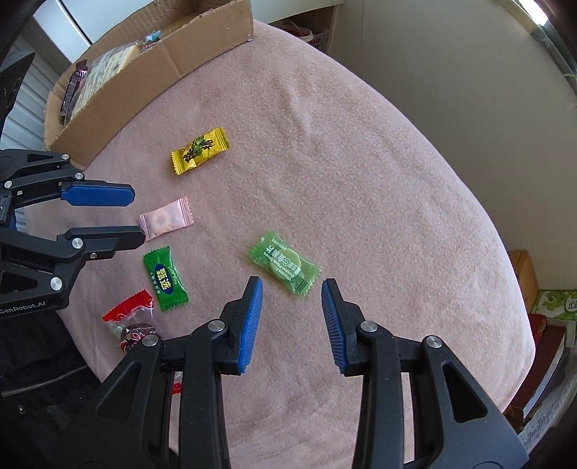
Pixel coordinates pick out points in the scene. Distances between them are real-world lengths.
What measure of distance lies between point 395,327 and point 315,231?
9.9 centimetres

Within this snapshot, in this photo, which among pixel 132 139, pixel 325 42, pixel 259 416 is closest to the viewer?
pixel 259 416

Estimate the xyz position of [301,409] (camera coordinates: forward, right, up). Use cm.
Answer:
(13.7, 1.0, -14.4)

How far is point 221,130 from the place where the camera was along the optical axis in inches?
6.51

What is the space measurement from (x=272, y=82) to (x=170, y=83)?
0.109m

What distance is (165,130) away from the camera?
6.63 inches

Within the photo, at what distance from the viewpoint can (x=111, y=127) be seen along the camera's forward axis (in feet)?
0.507

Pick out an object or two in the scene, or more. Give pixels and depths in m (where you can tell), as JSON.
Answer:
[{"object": "wooden crate", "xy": [523, 274]}, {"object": "light green candy", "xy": [284, 265], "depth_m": 0.149}, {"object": "red-wrapped candy", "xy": [131, 319], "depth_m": 0.129}]

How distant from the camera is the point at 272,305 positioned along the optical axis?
0.151 meters

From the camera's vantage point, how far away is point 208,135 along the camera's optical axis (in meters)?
0.163

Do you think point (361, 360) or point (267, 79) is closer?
point (361, 360)

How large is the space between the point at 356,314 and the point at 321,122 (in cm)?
15.0

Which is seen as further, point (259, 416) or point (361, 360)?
point (259, 416)

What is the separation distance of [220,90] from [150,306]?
195 millimetres

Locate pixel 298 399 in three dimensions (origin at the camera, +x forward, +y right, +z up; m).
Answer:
(0.140, 0.008, -0.133)

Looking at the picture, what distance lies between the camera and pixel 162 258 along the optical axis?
0.150 metres

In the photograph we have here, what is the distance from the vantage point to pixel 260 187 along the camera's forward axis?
0.161m

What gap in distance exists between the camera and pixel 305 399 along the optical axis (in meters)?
0.139
